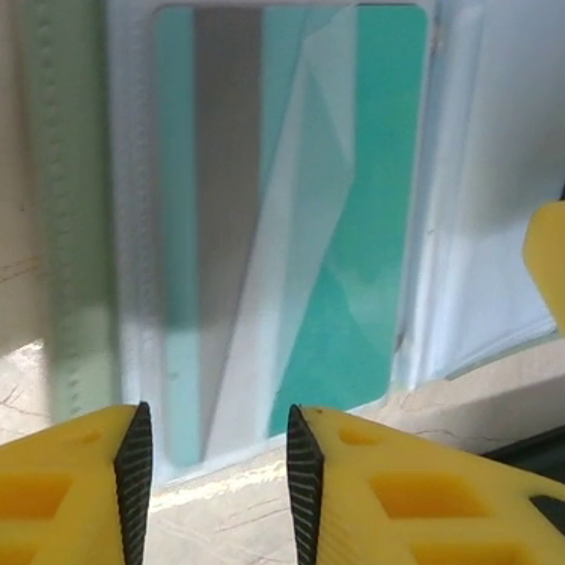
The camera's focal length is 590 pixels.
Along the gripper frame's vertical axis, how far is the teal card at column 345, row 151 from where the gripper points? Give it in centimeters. 3.3 cm up
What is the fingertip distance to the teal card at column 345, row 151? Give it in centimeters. 5.7 cm
